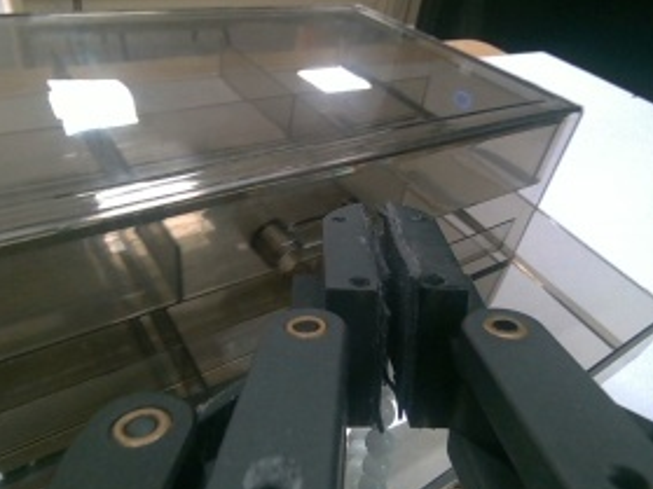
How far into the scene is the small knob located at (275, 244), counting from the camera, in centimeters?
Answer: Around 12.5cm.
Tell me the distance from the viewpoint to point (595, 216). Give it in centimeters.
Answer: About 33.9cm from the camera.
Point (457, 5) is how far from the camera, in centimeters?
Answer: Depth: 141.0cm.
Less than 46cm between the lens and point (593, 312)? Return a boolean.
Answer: true
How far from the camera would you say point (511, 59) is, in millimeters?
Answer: Roughly 594mm from the viewpoint.
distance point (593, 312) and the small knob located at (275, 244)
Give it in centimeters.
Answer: It's about 13.3cm.
